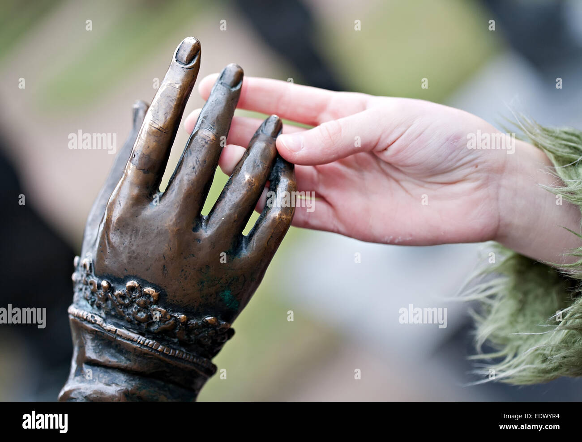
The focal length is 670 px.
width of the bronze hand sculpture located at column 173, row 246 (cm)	10.9
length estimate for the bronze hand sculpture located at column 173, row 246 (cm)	21.0
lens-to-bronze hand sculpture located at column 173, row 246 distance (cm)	39.4
